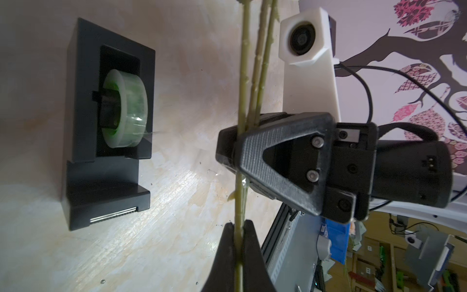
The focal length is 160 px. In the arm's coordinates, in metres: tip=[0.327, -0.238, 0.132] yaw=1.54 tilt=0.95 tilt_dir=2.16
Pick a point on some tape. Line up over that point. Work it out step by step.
Tape: at (120, 81)
Spot straight below the gripper: (149, 192)
Error right in the picture ≈ -0.043 m
Error up in the picture ≈ 0.086 m
Picture right, in the arm's axes = (cos(yaw), sin(yaw)) = (cos(1.54), sin(1.54)) = (0.031, 1.000)
Picture up, in the arm's axes = (-sin(yaw), cos(yaw)) = (-1.000, 0.031)
Move = error right × picture right + error up × picture up = -0.043 × (0.031, 1.000) + 0.086 × (-1.000, 0.031) = (-0.087, -0.040) m
Target = tip + move = (0.327, -0.238) + (-0.087, -0.040) = (0.240, -0.278) m
Length of the move = √((-0.087)² + (-0.040)²) = 0.096 m
Lined up before the move (within 0.02 m)? 0.096 ≥ 0.02, so no
